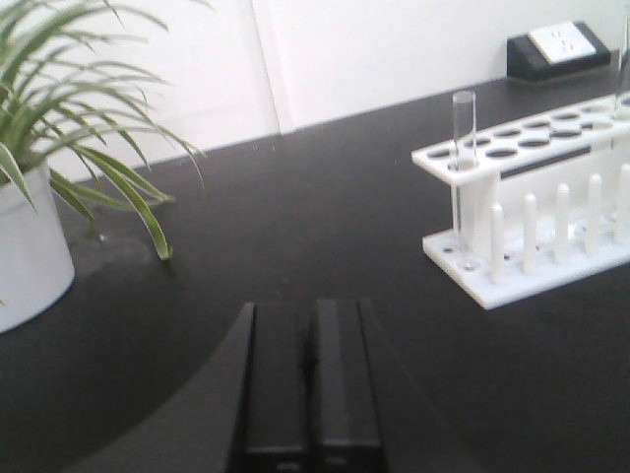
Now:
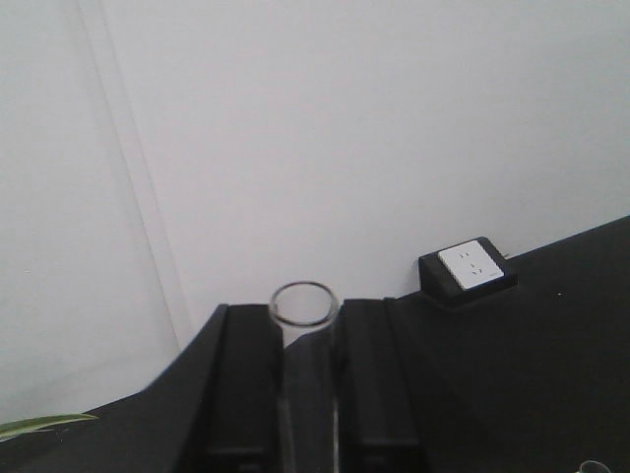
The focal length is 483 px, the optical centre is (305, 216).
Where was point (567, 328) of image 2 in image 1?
out of view
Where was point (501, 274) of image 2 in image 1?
[593, 52]
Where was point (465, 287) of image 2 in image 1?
[552, 62]
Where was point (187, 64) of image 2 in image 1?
out of view
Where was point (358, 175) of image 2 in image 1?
out of view
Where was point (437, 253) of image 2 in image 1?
[527, 33]
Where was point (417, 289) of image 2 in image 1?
[503, 75]
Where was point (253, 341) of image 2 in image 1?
on the gripper
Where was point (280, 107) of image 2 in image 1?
out of view
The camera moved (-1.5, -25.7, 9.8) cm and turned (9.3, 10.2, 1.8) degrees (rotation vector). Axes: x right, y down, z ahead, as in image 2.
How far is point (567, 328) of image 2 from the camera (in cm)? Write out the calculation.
Same point in image 1: out of view, so can't triangulate
Depth by eye ≈ 74.0 cm
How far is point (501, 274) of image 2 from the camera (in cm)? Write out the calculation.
Same point in image 1: (593, 52)
Lens distortion: small
With the camera's turn undone = (593, 52) rotated by (-9.3, -10.2, -1.8) degrees = (475, 139)
Shift in y = 139 - 274 = -135 px
Pixels from centre = 139 - 216 = -77 px
Depth = (focal length · move down - pixels from centre · move ahead) / shift = (483 · (-25.7) - (-77) · 9.8) / (-135) = (-12413.1 - (-754.6)) / (-135) = -11658.5 / (-135) = 86.4 cm
